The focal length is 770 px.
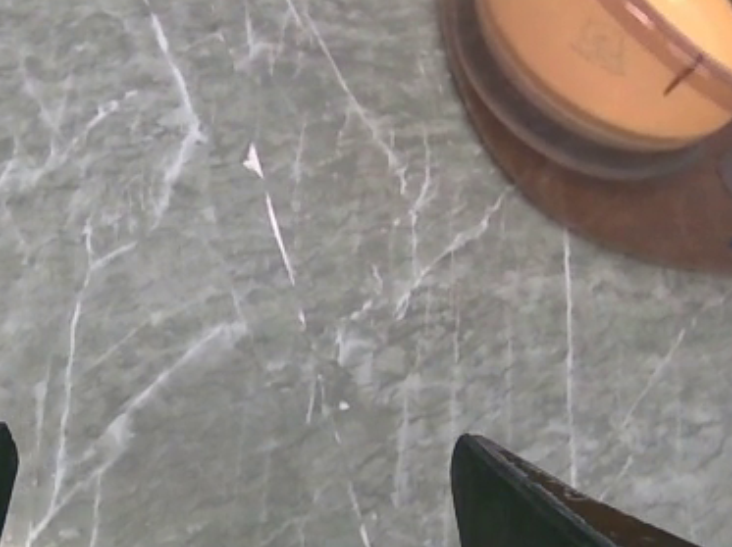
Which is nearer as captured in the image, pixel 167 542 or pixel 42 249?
pixel 167 542

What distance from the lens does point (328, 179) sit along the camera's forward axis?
48.8 cm

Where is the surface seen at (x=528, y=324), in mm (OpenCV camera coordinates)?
(98, 32, 487)

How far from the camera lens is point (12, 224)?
1.313ft

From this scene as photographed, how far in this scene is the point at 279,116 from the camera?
49.9 cm

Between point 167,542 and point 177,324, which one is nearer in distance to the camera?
point 167,542

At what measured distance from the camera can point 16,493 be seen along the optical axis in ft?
1.10

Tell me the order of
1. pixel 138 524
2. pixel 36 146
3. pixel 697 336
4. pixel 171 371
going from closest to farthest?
pixel 138 524
pixel 171 371
pixel 36 146
pixel 697 336

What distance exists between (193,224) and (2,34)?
0.17m

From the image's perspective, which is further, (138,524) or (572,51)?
(572,51)

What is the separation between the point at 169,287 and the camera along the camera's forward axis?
41.5 cm

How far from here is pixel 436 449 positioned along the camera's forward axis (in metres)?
0.42

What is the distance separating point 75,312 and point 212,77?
0.19 meters

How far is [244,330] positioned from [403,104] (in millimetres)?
209

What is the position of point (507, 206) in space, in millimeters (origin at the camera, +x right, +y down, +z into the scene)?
(90, -42, 527)

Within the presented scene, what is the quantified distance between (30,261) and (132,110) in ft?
0.40

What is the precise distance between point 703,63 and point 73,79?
0.34 metres

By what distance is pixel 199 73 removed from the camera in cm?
49.4

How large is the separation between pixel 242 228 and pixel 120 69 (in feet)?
0.43

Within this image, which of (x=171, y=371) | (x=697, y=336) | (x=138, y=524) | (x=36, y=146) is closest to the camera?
(x=138, y=524)

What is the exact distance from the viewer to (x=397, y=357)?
44.4 centimetres

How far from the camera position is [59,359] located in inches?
14.72

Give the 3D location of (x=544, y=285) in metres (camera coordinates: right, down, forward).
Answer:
(0.111, 0.009, 0.507)
